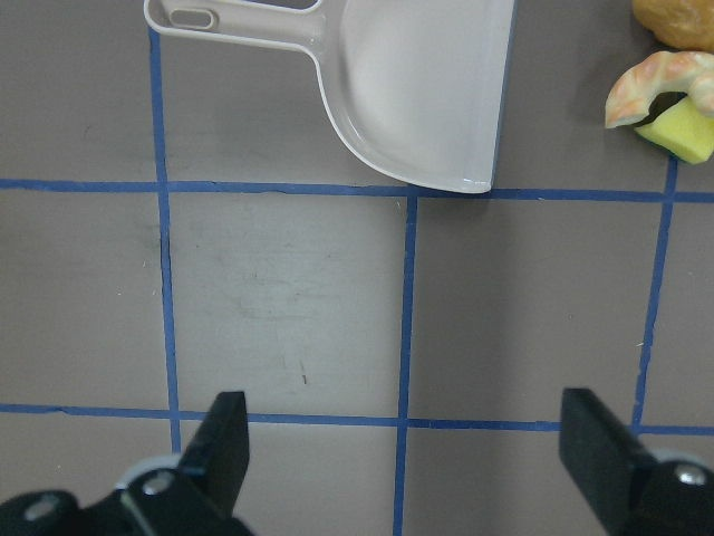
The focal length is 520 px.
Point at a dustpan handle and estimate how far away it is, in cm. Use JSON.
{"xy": [234, 21], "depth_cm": 39.1}
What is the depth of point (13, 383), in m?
0.541
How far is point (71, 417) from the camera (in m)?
0.548
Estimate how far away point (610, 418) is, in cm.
12.0
